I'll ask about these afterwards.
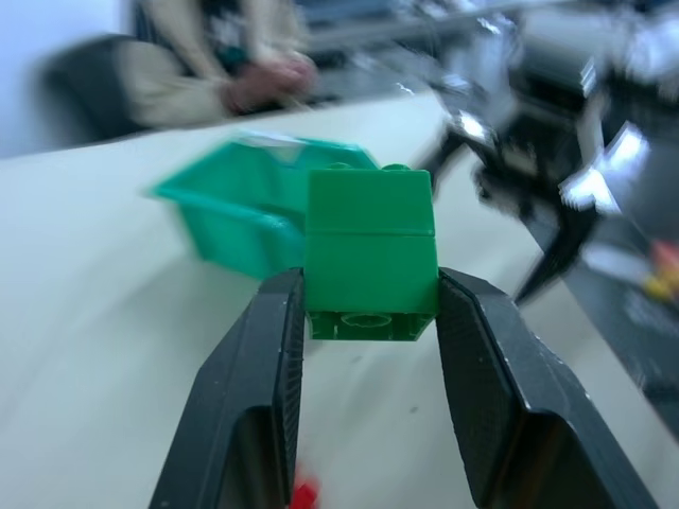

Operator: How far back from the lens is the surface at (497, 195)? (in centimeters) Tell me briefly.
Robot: The depth is 25.4 cm.
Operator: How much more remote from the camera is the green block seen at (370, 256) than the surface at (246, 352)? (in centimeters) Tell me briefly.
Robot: It's 3.3 cm farther away.
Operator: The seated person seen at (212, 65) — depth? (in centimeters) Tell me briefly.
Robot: 84.3 cm, roughly.
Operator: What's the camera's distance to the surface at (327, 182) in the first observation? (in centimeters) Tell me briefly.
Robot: Its depth is about 10.8 cm.
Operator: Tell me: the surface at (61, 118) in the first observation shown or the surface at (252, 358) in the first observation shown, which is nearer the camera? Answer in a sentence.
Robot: The surface at (252, 358) in the first observation shown is the nearer one.
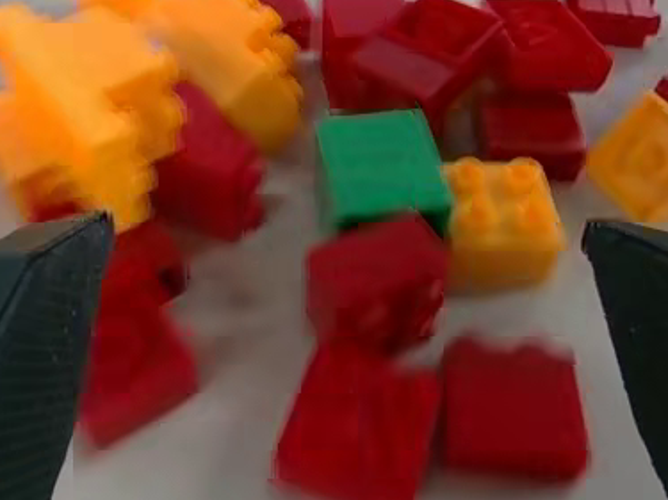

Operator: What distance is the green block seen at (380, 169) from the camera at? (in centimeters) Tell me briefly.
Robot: Roughly 19.4 cm.
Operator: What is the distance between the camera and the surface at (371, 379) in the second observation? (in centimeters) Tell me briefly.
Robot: That's 16.7 cm.
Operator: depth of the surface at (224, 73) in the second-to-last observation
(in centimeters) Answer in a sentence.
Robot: The surface at (224, 73) in the second-to-last observation sits about 85.5 cm away.
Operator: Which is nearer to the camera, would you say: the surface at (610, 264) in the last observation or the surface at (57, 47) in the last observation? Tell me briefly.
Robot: It's the surface at (610, 264) in the last observation.
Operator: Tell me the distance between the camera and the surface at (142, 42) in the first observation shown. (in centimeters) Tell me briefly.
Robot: Looks like 83.7 cm.
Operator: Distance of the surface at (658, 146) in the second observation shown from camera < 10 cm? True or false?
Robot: false
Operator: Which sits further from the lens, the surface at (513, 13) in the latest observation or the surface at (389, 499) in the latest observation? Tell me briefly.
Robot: The surface at (513, 13) in the latest observation, I'd say.
